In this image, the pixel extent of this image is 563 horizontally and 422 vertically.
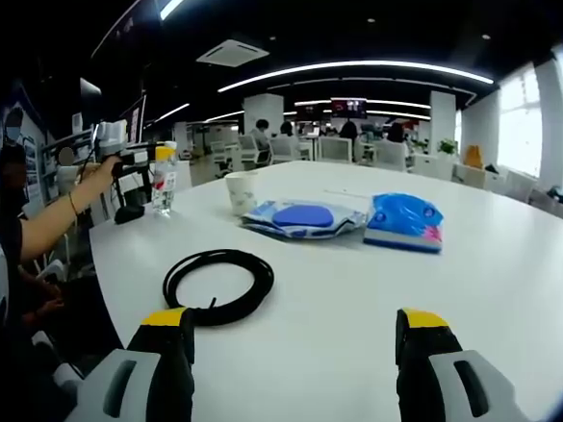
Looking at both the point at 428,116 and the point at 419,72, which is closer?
the point at 419,72

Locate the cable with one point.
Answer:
(218,286)

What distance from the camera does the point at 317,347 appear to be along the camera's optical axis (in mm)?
143

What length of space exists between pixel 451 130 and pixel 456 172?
2.68 metres

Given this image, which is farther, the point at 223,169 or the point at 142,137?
the point at 223,169

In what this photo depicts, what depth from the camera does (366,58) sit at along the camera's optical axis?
10.266ft

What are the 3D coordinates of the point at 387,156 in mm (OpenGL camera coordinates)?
(1504, 803, -2566)

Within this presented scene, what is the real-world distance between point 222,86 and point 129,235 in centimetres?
560.4

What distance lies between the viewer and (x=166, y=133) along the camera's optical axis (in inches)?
188.71

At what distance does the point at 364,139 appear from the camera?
3.11 meters

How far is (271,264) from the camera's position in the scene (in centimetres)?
26.1

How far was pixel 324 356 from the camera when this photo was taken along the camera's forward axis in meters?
0.13

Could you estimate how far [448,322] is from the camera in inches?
5.24

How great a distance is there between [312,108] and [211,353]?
4434 mm

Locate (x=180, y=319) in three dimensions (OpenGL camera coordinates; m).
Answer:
(-0.050, -0.052, -0.080)

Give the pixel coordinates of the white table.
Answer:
(503, 276)

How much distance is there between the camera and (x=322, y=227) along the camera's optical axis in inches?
12.44

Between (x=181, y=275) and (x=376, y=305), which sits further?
(x=181, y=275)

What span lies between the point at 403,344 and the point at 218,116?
20.295 feet
